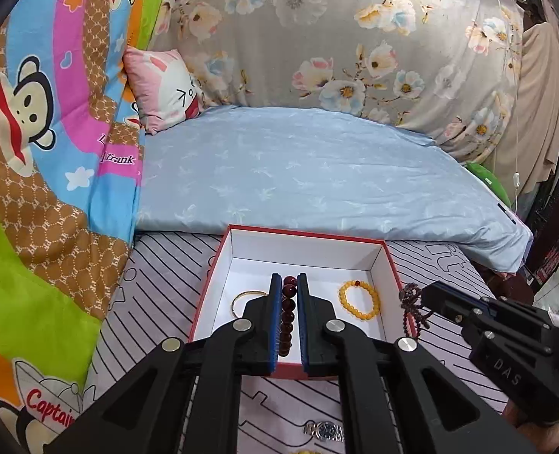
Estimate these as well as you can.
Calculate the distance from the surface at (126, 85) to the surface at (192, 112). Round it.
Answer: 33cm
Calculate the distance from the surface at (435, 316) to the surface at (211, 92). Round it.
Answer: 114cm
Calculate the distance from the surface at (281, 370) to the surface at (224, 222). Round it.
Answer: 25cm
Which is farther away in this picture, the surface at (281, 370) or the surface at (192, 112)?
Answer: The surface at (192, 112) is further away.
